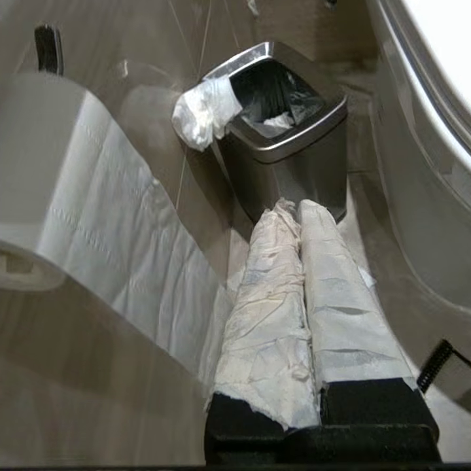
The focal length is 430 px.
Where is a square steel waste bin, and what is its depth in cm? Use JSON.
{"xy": [283, 162], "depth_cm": 63.7}
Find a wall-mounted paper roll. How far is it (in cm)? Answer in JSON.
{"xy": [57, 198], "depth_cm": 19.4}
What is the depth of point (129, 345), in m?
0.447
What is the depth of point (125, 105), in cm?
46.3
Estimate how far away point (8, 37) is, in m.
0.288
